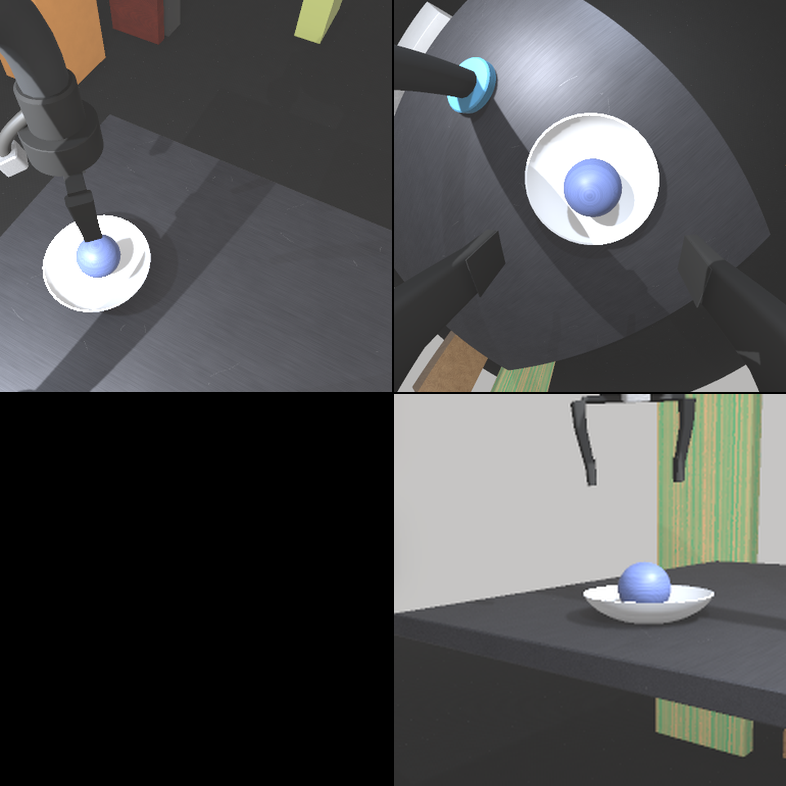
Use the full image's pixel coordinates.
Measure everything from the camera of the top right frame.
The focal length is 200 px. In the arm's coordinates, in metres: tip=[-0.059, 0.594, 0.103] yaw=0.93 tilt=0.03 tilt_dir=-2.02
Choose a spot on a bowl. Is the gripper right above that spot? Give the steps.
Bowl: pixel (578, 146)
Spot straight below the gripper: (599, 199)
Error right in the image ≈ -0.031 m
Error up in the image ≈ 0.049 m
Image right, in the arm's axes = (cos(yaw), sin(yaw)) = (cos(0.93), sin(0.93)) = (0.598, 0.802)
Image up, in the arm's axes = (-sin(yaw), cos(yaw)) = (-0.802, 0.598)
Move = error right × image right + error up × image up = -0.031 × (0.598, 0.802) + 0.049 × (-0.802, 0.598) = (-0.058, 0.004) m
Goal = tip + move = (-0.059, 0.594) + (-0.058, 0.004) = (-0.117, 0.598) m
Length of the move = √((-0.058)² + 0.004²) = 0.058 m
Lined up (within 0.02 m)? 0.058 ≥ 0.02, so no
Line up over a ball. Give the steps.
Ball: pixel (593, 187)
Spot straight below the gripper: (599, 199)
Error right in the image ≈ -0.006 m
Error up in the image ≈ 0.012 m
Image right, in the arm's axes = (cos(yaw), sin(yaw)) = (cos(0.93), sin(0.93)) = (0.598, 0.802)
Image up, in the arm's axes = (-sin(yaw), cos(yaw)) = (-0.802, 0.598)
Move = error right × image right + error up × image up = -0.006 × (0.598, 0.802) + 0.012 × (-0.802, 0.598) = (-0.013, 0.002) m
Goal = tip + move = (-0.059, 0.594) + (-0.013, 0.002) = (-0.072, 0.596) m
Length of the move = √((-0.013)² + 0.002²) = 0.013 m
Already lined up (within 0.02 m)? 0.013 < 0.02, so yes
